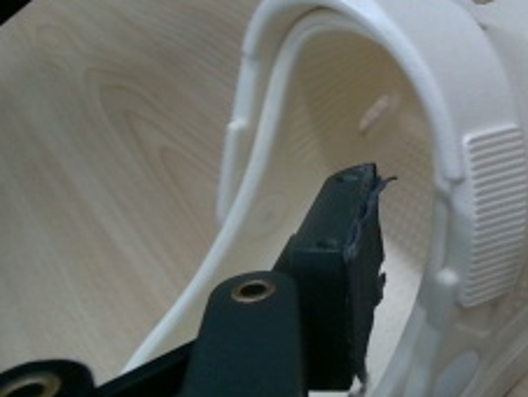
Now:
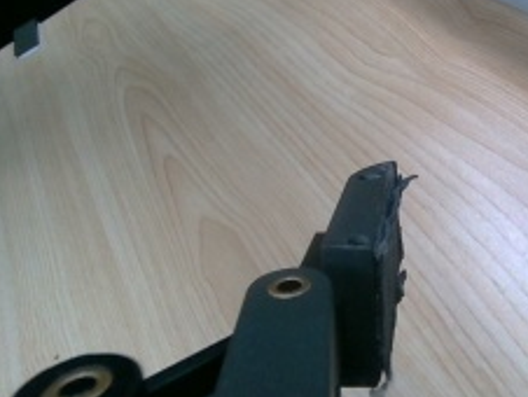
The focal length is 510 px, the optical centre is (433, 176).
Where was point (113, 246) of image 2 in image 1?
[121, 247]
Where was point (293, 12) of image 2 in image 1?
out of view
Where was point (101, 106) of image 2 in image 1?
[75, 110]
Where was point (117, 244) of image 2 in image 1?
[125, 243]
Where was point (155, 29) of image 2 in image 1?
[119, 25]
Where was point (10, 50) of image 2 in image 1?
out of view
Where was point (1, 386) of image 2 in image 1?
out of view
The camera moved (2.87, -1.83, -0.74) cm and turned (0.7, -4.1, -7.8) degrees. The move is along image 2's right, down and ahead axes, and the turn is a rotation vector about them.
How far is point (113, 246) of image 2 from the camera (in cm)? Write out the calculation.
Match in image 1: (121, 247)
Lens distortion: small
Corrected for the turn = (121, 247) rotated by (-0.7, 4.1, 7.8) degrees = (162, 211)
Parallax in x = 162 - 113 = 49 px
Pixels from centre = 162 - 433 = -271 px
Depth = (focal length * move right - pixels from centre * move ahead) / parallax = (510 * 2.87 - (-271) * (-0.74)) / 49 = (1463.7 - 200.54) / 49 = 1263.16 / 49 = 25.8 cm
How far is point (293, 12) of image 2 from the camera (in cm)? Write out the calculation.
Match in image 1: out of view, so can't triangulate
Estimated depth: about 33.2 cm
